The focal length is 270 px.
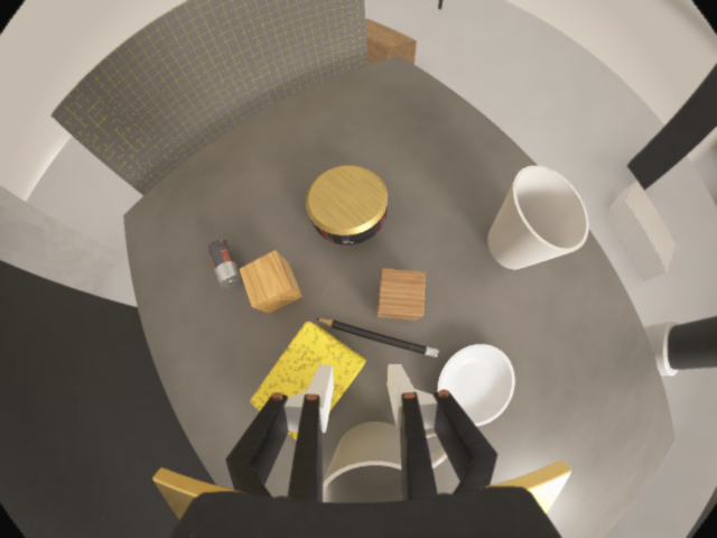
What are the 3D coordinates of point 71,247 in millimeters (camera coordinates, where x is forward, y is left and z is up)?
(822, 1543, 117)

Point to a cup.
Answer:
[543, 214]

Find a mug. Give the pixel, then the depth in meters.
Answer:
(369, 479), 0.207 meters

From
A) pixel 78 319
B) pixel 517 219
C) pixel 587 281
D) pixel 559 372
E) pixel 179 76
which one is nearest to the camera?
pixel 517 219

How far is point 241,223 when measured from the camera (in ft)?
0.98

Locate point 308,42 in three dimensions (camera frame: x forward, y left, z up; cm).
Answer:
(38.8, 9.9, 45.1)

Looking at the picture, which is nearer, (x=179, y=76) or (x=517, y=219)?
(x=517, y=219)

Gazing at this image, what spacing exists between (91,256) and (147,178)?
3.988 ft

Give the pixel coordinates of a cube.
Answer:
(401, 294)

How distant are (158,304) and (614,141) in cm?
270.4

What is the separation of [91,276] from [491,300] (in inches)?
77.63

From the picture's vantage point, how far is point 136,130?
32.3 centimetres

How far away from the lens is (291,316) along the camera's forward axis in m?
0.26

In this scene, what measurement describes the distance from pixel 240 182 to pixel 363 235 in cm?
19.2

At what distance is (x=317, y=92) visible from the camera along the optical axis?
36.5 cm

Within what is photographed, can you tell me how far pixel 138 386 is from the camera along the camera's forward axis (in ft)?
1.33

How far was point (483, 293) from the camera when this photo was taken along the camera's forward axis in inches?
10.18

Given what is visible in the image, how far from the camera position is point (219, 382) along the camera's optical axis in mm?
247

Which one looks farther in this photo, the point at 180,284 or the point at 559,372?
the point at 180,284

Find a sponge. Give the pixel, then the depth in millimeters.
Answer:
(306, 363), 213 millimeters

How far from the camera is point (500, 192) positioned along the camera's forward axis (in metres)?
0.29

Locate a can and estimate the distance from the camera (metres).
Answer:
(347,204), 0.258 metres

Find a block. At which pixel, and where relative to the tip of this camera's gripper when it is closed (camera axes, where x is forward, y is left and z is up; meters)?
(270, 283), offset (0.094, 0.081, 0.046)
